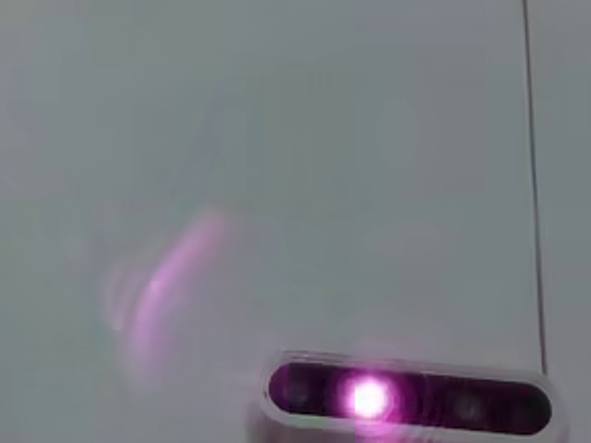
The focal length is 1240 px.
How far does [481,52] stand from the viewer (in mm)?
782

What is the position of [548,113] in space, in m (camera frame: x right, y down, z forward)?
(0.155, -0.065, 0.777)

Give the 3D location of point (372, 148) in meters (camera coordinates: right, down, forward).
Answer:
(0.048, -0.045, 0.784)

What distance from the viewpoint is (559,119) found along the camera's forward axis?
0.78 meters

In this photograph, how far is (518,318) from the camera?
2.529 ft

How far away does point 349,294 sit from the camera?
779 millimetres

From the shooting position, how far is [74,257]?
0.79 meters

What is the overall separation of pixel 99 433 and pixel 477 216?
27.5 cm

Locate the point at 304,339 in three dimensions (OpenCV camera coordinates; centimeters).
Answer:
(0.6, 7.4, 77.8)

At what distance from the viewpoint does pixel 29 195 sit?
0.80 meters

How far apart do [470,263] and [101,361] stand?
9.51 inches

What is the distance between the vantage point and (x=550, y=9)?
78.0 cm

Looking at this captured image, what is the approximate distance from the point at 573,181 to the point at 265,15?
0.22 meters

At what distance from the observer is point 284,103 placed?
2.590 ft

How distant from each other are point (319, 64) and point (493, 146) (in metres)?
0.12

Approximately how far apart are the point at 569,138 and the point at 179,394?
0.949ft

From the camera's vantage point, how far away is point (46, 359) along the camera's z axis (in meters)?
0.79

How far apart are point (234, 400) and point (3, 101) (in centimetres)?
24.4
